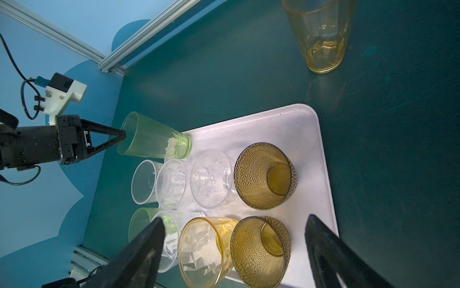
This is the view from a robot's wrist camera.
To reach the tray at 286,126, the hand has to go right.
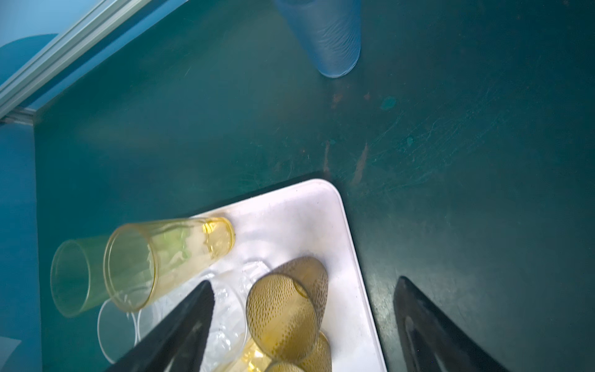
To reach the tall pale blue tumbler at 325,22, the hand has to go right.
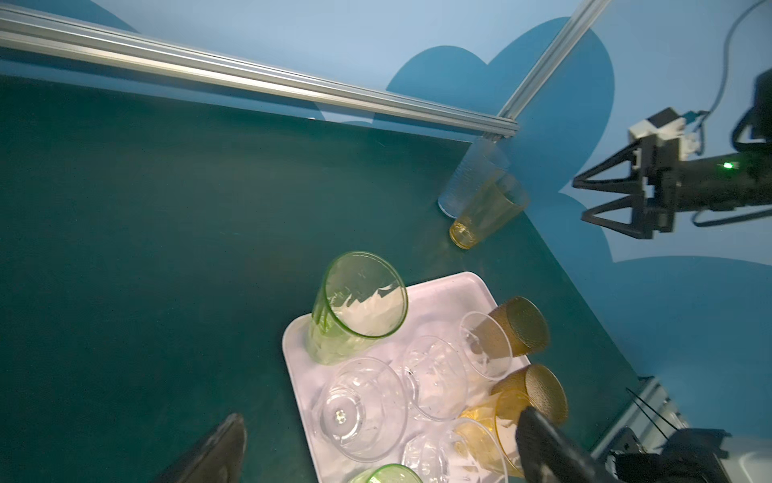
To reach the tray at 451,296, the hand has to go right.
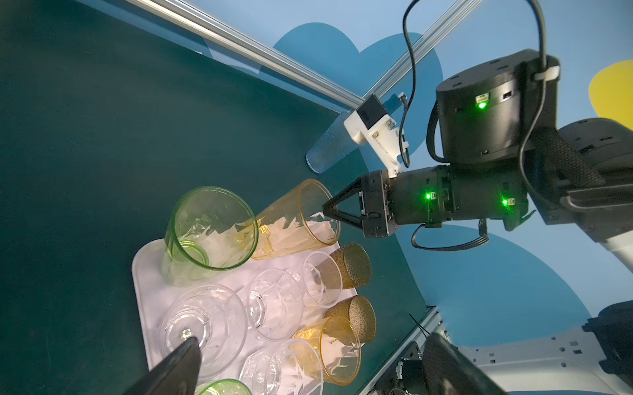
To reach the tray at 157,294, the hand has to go left.
